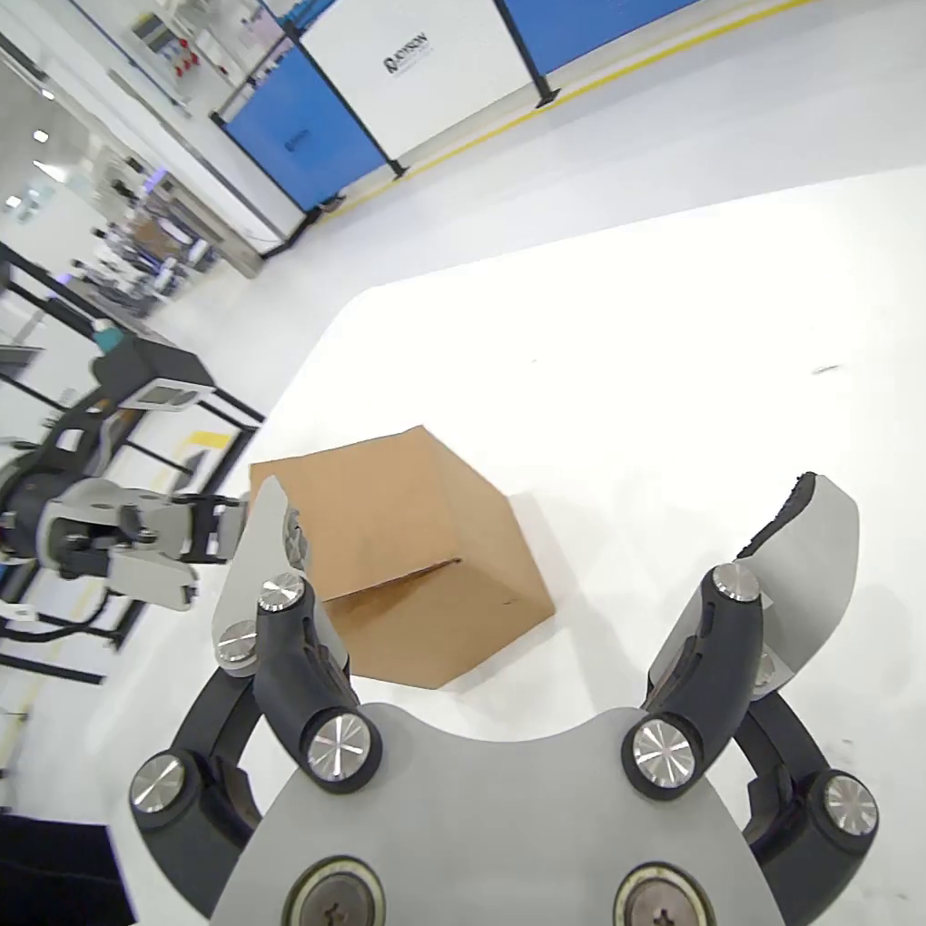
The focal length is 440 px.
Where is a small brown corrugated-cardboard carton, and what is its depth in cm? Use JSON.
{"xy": [426, 576], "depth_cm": 16.0}
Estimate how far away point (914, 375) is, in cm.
17.8
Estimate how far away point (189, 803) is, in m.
0.06
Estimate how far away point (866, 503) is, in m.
0.17
